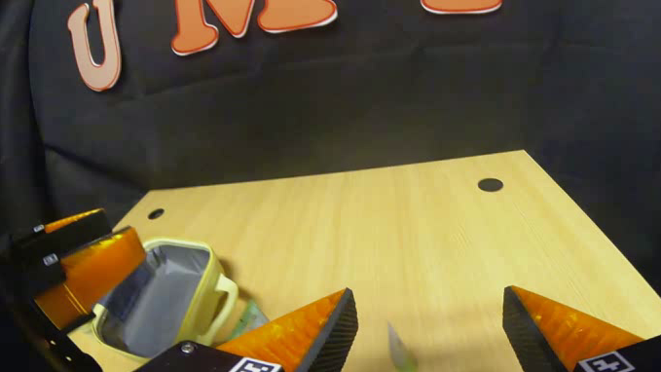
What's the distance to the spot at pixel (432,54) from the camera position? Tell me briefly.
Approximately 51.7 cm.
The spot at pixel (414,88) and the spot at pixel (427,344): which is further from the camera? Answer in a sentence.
The spot at pixel (414,88) is the farther one.
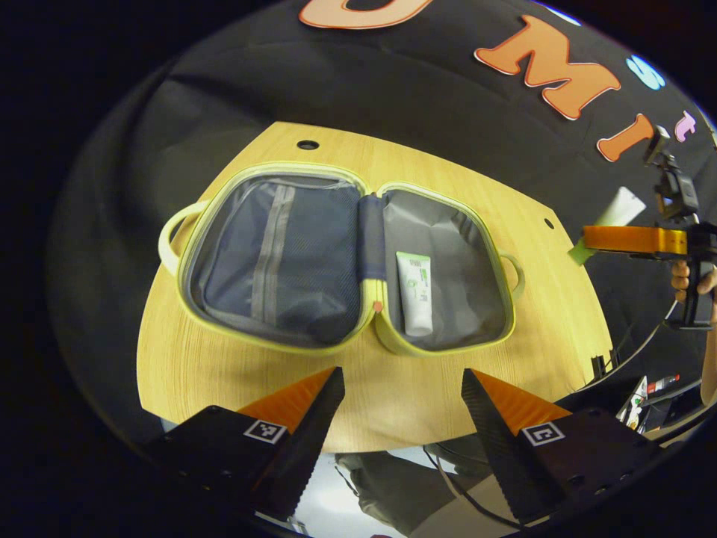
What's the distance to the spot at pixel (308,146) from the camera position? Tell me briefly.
Approximately 51.8 cm.
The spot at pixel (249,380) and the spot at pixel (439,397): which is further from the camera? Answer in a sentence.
The spot at pixel (439,397) is the farther one.
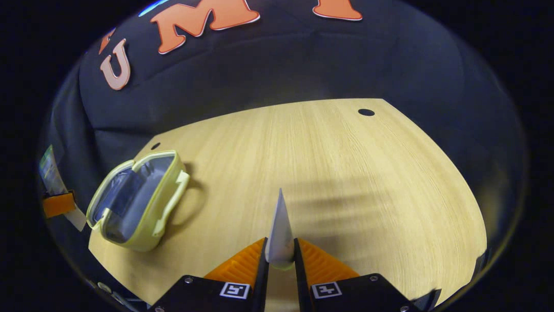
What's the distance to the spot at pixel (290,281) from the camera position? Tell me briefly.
Approximately 15.1 cm.
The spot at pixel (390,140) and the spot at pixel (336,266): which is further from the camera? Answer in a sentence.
The spot at pixel (390,140) is the farther one.
